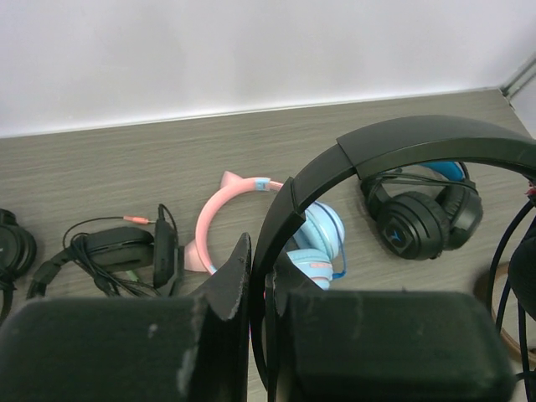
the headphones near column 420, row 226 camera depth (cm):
43
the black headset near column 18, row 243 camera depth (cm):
39
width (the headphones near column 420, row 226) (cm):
15
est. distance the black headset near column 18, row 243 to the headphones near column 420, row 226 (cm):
50
